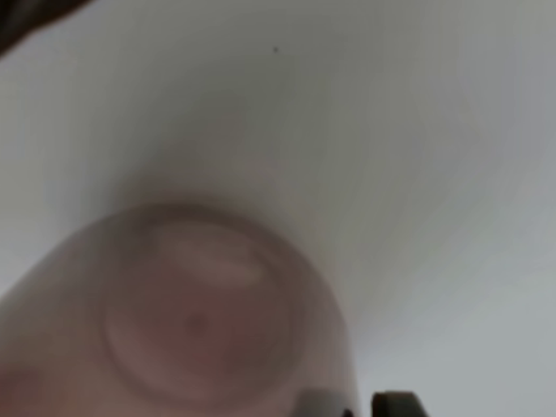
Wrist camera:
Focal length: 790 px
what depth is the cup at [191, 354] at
Depth: 6.3 in.
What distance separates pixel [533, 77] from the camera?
Roughly 5.3 in from the viewpoint.
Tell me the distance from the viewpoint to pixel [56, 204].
Roughly 6.0 in from the viewpoint.
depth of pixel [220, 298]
I'd estimate 6.1 in.
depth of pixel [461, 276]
Somewhere near 5.9 in.
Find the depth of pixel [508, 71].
5.3 in from the camera.
